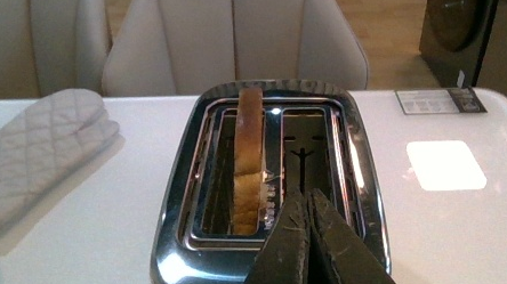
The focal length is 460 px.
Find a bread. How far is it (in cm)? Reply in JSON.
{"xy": [247, 154], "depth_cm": 31.7}
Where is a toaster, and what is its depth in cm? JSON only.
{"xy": [188, 261], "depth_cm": 27.5}
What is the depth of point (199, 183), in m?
0.338
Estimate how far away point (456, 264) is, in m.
0.493
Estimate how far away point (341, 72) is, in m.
0.867
